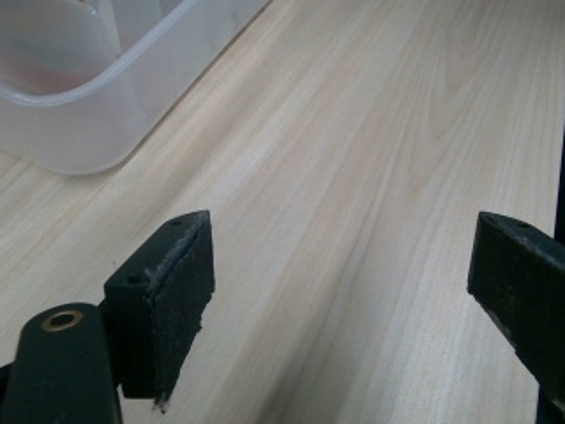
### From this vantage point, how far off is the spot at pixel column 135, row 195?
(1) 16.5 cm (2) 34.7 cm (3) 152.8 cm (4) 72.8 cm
(1) 16.5 cm

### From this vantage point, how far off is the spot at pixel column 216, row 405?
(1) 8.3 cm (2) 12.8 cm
(2) 12.8 cm

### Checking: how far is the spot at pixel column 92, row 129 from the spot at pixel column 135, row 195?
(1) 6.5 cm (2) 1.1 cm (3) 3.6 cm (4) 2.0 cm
(3) 3.6 cm

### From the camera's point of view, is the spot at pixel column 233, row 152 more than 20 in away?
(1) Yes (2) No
(2) No

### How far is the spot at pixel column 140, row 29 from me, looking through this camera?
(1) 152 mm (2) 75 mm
(1) 152 mm

